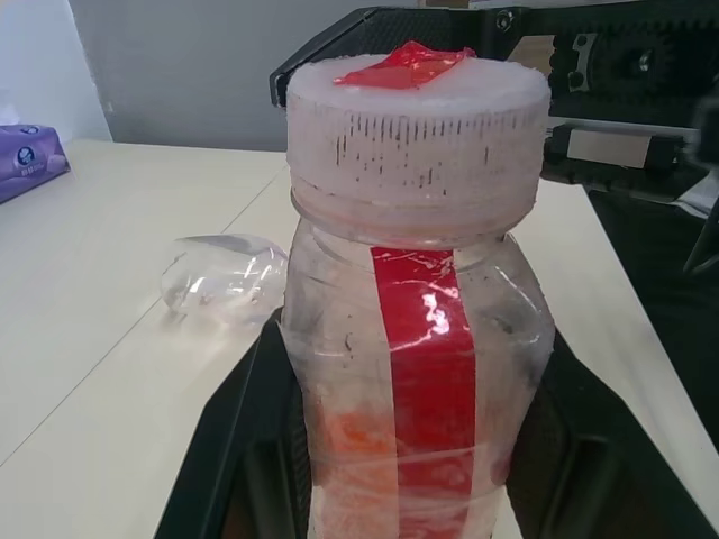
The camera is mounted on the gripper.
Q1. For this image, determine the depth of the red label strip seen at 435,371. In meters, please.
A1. I'd estimate 0.06 meters.

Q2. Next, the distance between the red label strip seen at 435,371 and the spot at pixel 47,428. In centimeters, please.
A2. Looks like 28 centimeters.

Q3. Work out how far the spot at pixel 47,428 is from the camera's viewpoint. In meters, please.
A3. Somewhere near 0.25 meters.

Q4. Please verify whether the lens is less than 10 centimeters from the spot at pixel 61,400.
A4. No.

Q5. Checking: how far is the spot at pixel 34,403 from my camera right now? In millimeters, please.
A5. Somewhere near 269 millimeters.

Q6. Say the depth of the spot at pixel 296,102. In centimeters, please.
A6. Approximately 6 centimeters.

